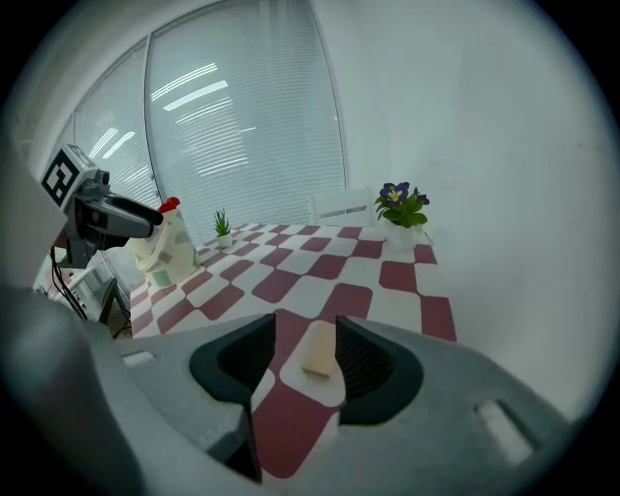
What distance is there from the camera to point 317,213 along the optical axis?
2.413 feet

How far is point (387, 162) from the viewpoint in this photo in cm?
71.9

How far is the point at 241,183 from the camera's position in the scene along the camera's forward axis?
27.64 inches

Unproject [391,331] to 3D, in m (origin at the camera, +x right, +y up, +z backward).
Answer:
(0.044, -0.047, -0.065)

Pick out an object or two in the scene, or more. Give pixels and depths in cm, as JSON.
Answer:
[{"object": "block", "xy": [318, 351], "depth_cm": 13.8}]

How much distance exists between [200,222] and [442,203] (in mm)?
1236

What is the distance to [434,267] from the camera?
231 mm

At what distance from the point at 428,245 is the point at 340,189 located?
589 mm

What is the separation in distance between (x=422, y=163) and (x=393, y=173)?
8.73 inches

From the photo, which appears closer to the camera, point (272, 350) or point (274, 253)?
point (272, 350)

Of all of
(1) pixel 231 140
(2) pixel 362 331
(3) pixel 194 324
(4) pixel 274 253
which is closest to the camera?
(2) pixel 362 331

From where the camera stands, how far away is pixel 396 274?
24.2cm

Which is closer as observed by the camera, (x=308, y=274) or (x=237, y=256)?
(x=308, y=274)

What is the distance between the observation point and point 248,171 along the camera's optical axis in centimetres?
68.3

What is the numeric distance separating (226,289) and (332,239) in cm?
30.0

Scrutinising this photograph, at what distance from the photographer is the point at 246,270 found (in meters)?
0.334

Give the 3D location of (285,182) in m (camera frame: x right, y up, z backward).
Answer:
(-0.122, 0.326, -0.734)

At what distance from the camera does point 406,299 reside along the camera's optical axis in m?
0.189
